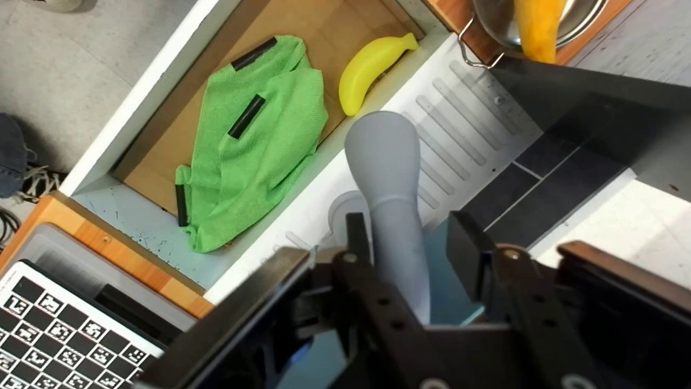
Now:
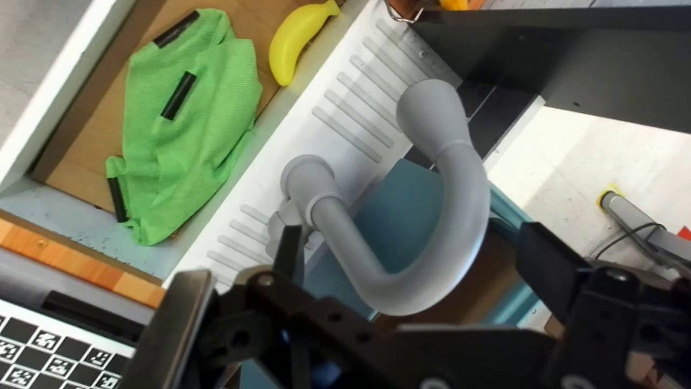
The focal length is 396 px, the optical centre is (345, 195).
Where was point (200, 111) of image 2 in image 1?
[265, 132]
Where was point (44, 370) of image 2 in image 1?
[89, 356]
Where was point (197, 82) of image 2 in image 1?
[265, 105]
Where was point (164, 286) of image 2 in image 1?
[206, 295]
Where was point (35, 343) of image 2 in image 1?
[84, 331]
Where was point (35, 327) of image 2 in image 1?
[86, 317]
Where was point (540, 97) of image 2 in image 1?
[630, 170]
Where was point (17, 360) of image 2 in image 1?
[68, 342]
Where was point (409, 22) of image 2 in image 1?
[485, 68]
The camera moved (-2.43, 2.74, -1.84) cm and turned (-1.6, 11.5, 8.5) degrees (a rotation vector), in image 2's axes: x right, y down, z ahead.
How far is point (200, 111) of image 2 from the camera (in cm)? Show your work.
Match in image 1: (265, 132)
Lens distortion: small
With the camera's turn undone = (265, 132) rotated by (1.6, -11.5, -8.5) degrees = (167, 136)
Parallax in x = 167 - 200 = -33 px
Pixels from centre = 167 - 345 = -178 px
Depth = (focal length * move right - pixels from centre * move ahead) / parallax = (396 * (-2.43) - (-178) * (-1.84)) / (-33) = (-962.28 - 327.52) / (-33) = -1289.8 / (-33) = 39.1 cm
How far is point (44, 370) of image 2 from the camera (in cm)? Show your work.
Match in image 1: (89, 356)
Lens distortion: small
With the camera's turn undone = (89, 356) rotated by (1.6, -11.5, -8.5) degrees = (-5, 416)
Parallax in x = -5 - 44 = -49 px
Pixels from centre = -5 - 345 = -350 px
Depth = (focal length * move right - pixels from centre * move ahead) / parallax = (396 * (-2.43) - (-350) * (-1.84)) / (-49) = (-962.28 - 644) / (-49) = -1606.28 / (-49) = 32.8 cm
